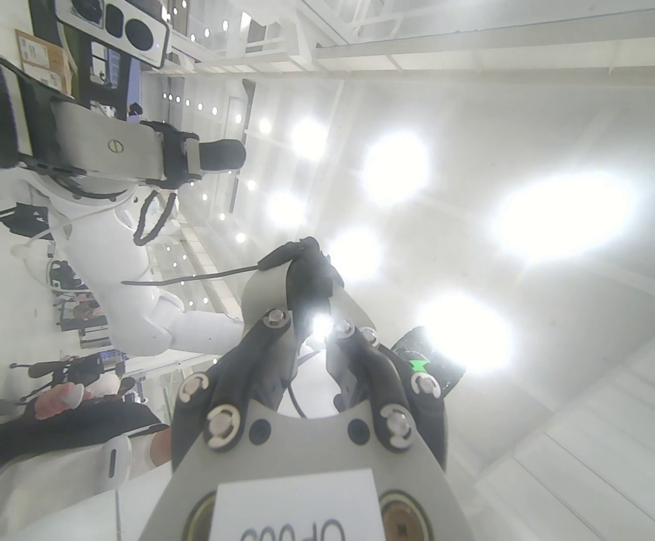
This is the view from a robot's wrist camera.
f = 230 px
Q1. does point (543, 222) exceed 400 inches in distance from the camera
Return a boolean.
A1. false

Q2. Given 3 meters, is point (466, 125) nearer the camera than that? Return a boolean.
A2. false

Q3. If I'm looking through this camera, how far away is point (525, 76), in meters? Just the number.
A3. 3.487

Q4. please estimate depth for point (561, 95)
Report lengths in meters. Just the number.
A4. 3.315

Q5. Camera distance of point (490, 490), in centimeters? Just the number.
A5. 418.7

